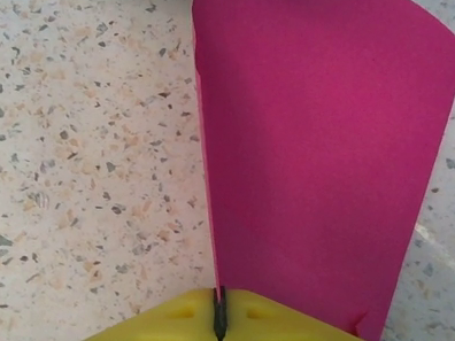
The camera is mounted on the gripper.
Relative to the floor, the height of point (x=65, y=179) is 0 inches.
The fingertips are 1 inch off the floor.
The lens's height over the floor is 5 inches.
